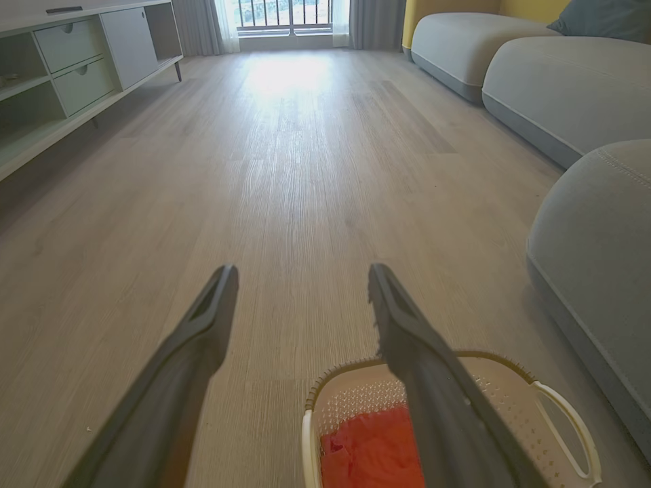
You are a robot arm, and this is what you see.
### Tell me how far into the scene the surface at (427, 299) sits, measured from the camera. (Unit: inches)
roughly 27.7 in

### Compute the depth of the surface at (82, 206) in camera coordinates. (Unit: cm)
roughly 100.4 cm

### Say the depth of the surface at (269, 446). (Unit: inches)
roughly 19.4 in

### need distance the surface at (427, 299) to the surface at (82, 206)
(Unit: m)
roughly 1.050 m

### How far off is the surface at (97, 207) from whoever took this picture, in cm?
roughly 99.7 cm

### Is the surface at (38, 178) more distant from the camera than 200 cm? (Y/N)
N

